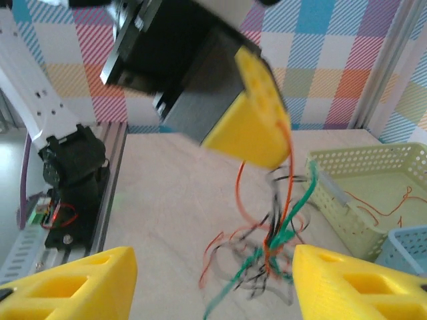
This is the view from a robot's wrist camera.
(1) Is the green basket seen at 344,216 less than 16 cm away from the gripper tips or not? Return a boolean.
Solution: false
